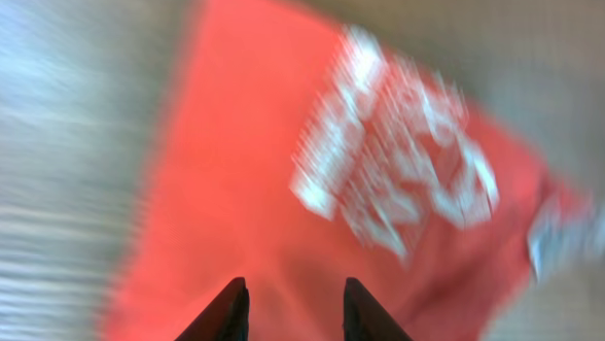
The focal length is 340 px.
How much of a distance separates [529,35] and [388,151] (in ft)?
0.41

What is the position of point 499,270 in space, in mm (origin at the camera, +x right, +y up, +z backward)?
(142, -72, -240)

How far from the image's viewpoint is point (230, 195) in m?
0.19

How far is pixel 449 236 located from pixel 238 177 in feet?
0.47

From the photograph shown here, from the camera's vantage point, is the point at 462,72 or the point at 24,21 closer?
the point at 24,21

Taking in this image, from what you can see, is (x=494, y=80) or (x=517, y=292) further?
(x=517, y=292)

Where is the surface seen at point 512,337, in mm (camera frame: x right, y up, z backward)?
(160, -126, -250)

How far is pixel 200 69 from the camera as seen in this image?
180 millimetres

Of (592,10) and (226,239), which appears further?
(592,10)

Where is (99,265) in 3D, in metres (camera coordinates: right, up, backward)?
(-0.112, -0.052, -0.180)

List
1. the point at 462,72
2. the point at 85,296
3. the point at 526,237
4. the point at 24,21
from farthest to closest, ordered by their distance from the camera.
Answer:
the point at 526,237, the point at 462,72, the point at 85,296, the point at 24,21

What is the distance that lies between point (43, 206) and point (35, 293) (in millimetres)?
48

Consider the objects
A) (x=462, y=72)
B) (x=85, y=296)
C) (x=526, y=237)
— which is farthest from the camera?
(x=526, y=237)

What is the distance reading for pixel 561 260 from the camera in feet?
0.82

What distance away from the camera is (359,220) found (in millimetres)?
208

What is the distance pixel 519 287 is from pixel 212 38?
0.27 meters

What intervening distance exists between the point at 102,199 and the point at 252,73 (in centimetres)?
10.6

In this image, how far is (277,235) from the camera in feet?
0.65

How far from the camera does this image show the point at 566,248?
251 millimetres

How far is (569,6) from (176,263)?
302mm

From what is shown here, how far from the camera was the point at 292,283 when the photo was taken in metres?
0.20

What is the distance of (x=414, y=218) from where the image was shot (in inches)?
8.48

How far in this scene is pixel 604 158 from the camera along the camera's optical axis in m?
0.25
